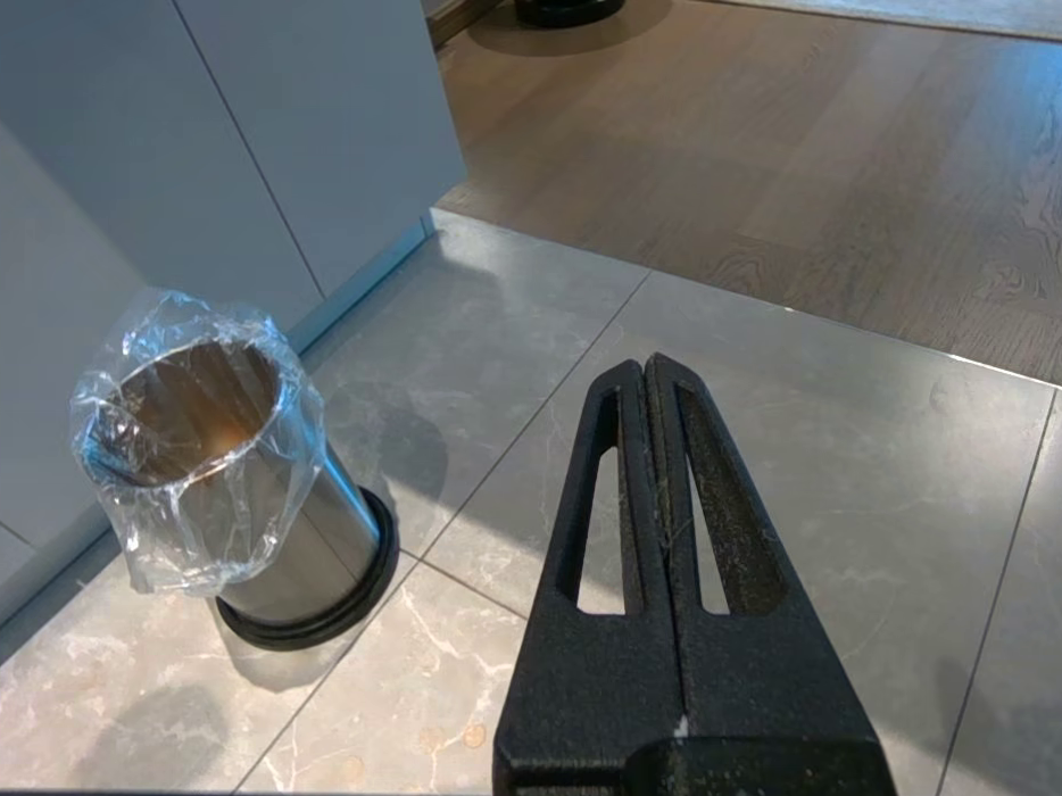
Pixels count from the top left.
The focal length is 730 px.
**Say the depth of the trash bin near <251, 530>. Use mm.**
The distance from the camera to the trash bin near <251, 530> is 646 mm.

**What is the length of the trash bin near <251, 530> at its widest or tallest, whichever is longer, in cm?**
A ruler laid along the trash bin near <251, 530> would read about 40 cm.

